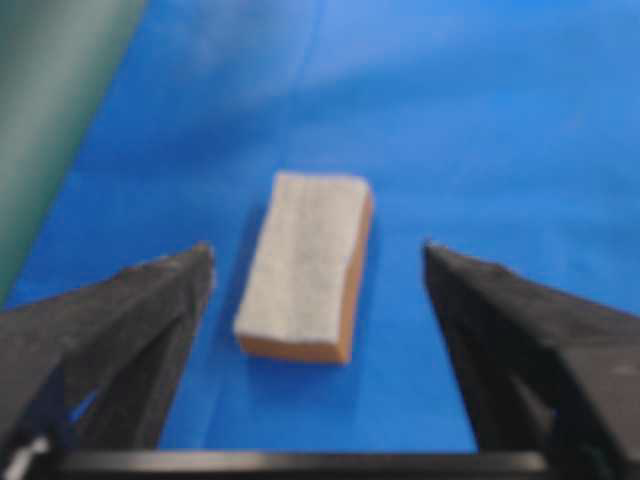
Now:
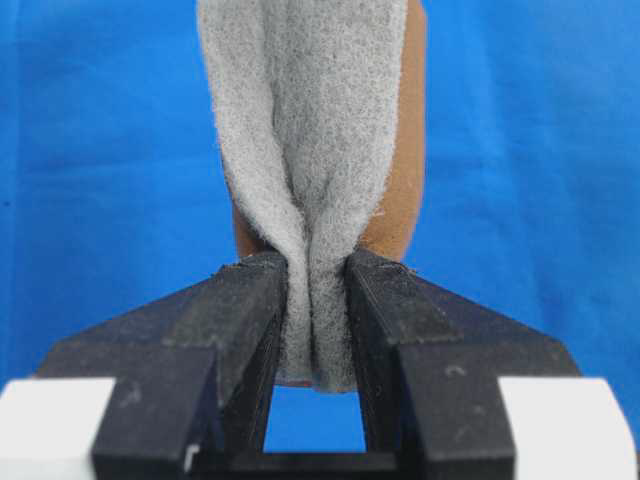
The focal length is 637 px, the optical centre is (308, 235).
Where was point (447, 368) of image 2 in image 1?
on the gripper
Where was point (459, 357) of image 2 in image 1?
on the gripper
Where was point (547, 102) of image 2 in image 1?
out of view
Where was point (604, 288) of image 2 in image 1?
out of view
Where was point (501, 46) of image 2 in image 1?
out of view
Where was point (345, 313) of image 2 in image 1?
moved
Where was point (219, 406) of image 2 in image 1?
on the gripper
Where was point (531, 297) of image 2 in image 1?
out of view
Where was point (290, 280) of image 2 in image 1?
moved
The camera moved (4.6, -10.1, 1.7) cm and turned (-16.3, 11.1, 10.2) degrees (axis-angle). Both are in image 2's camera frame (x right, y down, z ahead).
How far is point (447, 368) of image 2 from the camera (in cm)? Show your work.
Match in image 1: it moves with the camera, so can't triangulate
Estimated depth ~ 8.4 cm
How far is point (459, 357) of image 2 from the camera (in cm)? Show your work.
Match in image 1: it moves with the camera, so can't triangulate
Estimated depth ~ 8.7 cm
